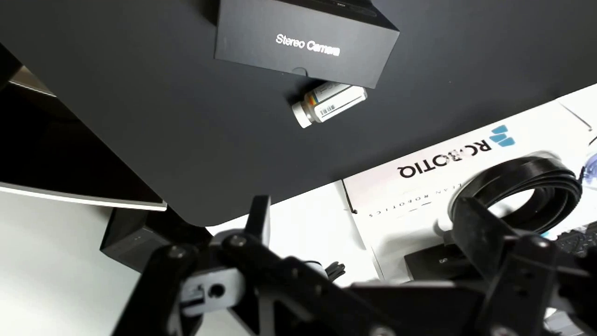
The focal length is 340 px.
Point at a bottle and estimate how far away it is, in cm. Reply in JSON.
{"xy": [334, 96], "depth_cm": 50.2}
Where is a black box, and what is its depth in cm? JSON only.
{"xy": [324, 40], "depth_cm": 38.4}
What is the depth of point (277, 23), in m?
0.364
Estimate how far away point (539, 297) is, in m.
0.083
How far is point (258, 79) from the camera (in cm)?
51.5
